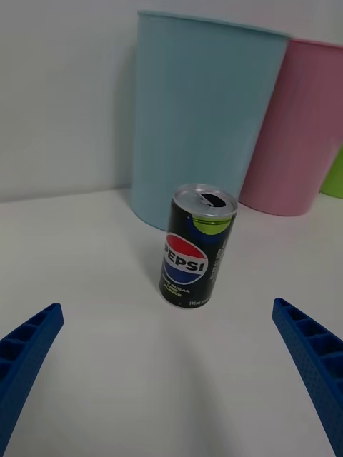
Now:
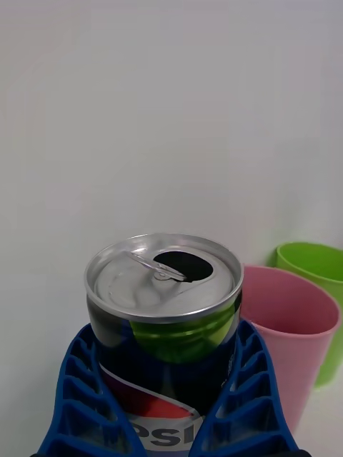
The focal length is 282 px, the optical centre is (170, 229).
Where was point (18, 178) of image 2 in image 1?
out of view
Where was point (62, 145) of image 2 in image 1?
out of view
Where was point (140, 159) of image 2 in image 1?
out of view
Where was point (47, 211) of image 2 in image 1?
out of view
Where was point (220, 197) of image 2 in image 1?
out of view
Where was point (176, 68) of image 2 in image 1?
out of view
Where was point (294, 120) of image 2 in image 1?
out of view
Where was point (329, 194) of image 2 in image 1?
out of view
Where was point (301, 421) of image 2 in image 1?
[318, 209]
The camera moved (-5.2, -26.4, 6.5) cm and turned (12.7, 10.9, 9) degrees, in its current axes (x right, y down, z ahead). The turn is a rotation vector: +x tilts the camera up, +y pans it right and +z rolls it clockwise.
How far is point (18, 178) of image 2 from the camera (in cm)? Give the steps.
In image 1: out of view, so can't triangulate
Depth ~ 21.2 cm
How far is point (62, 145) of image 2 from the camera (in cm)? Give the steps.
In image 1: out of view, so can't triangulate
Depth ~ 22.6 cm
